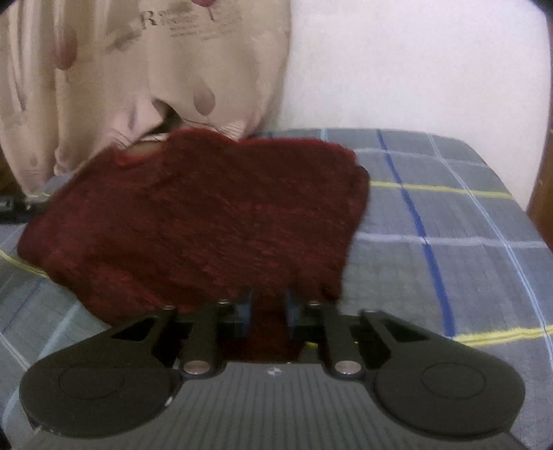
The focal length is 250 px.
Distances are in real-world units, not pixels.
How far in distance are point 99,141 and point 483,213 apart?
2.770ft

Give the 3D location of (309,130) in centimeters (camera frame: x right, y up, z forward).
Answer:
(8.0, 20.5, 47.8)

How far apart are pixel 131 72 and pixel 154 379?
696 mm

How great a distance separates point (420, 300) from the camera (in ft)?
0.545

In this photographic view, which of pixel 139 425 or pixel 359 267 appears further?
pixel 359 267

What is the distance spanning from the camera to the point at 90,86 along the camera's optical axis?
1.589 ft

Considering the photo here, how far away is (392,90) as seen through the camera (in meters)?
0.398

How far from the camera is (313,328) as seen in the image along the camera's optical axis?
0.085m

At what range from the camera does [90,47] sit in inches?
16.52

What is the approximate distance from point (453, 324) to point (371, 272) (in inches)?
3.22

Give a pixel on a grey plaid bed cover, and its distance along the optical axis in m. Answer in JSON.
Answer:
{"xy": [449, 215], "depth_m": 0.239}

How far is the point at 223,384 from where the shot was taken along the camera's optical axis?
5.0 centimetres

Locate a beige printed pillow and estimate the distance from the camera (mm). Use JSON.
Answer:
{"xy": [156, 75], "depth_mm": 419}

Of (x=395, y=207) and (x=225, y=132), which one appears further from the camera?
(x=225, y=132)

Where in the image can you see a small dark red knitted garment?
(193,221)

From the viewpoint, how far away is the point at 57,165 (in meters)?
0.551

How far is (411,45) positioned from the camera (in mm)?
327

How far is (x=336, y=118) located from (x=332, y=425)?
52.0 cm

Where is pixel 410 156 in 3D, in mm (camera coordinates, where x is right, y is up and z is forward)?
(230, 125, 361)

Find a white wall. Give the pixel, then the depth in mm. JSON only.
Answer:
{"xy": [414, 69], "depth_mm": 356}

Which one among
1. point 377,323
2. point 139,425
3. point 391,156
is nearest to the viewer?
point 139,425
